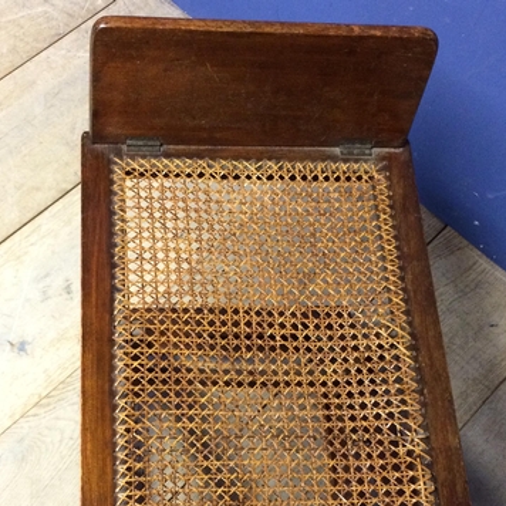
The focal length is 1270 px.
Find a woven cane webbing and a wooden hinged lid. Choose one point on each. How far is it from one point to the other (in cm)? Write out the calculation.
Woven cane webbing: pixel (266, 380), depth ≈ 125.8 cm
Wooden hinged lid: pixel (256, 83), depth ≈ 124.8 cm
Gap across the image ≈ 29.2 cm
Depth gap = 125.8 - 124.8 = 1.0 cm
Total distance = sqrt(gap across the image^2 + depth gap^2) = sqrt(29.2^2 + 1.0^2) = 29.2 cm
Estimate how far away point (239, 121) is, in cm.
129.4
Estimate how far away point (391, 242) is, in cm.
130.1
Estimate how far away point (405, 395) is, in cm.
123.5
